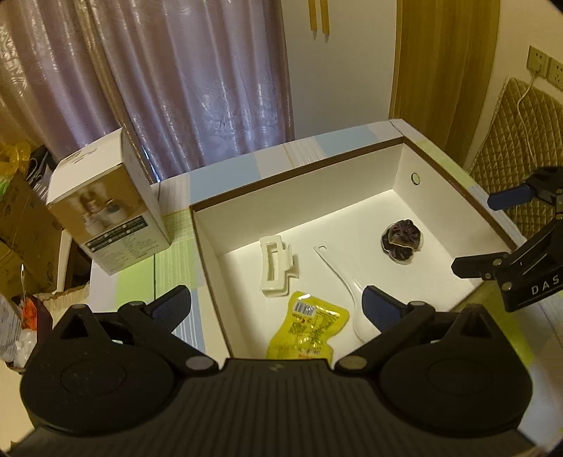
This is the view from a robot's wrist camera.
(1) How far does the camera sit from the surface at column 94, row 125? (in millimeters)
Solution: The camera is 1008 millimeters from the surface at column 94, row 125.
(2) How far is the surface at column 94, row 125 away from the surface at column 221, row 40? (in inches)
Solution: The distance is about 29.6 inches.
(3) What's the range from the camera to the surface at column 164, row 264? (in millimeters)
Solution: It's about 400 millimeters away.
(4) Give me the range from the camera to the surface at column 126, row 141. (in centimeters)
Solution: The surface at column 126, row 141 sits about 35.8 centimeters away.
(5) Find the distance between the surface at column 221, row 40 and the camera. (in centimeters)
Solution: 101.3 centimeters or so.
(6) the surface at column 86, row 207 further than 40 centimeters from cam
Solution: No
